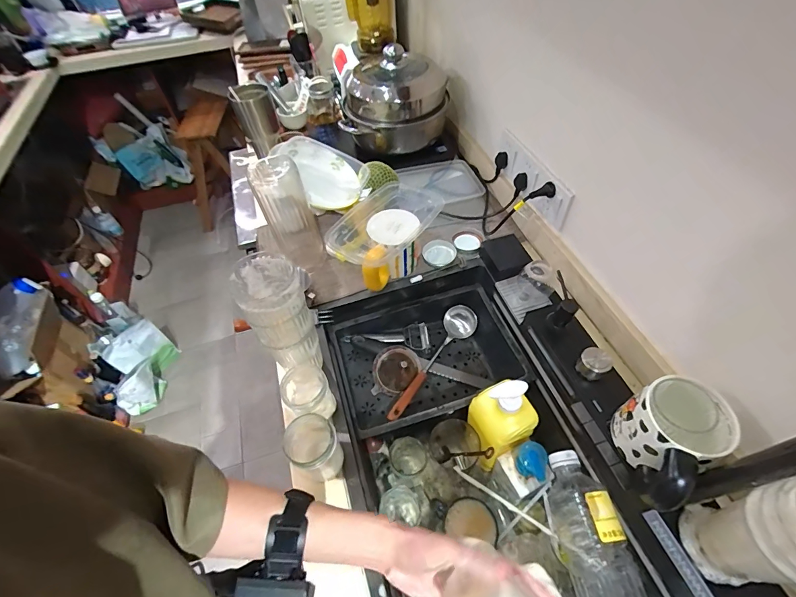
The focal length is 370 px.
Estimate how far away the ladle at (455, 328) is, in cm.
74.9
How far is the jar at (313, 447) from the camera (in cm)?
50.7
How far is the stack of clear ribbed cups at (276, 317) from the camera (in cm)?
53.6
